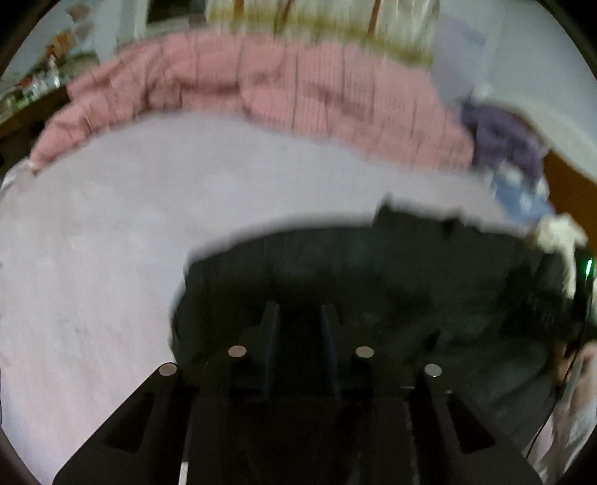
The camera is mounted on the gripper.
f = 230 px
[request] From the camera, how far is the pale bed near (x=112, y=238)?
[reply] 8.6 inches.
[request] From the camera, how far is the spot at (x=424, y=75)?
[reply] 17.7 inches.
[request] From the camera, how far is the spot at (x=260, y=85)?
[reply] 18.6 inches.
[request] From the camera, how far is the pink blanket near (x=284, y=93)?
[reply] 18.4 inches.
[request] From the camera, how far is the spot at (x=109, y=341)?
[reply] 5.7 inches.
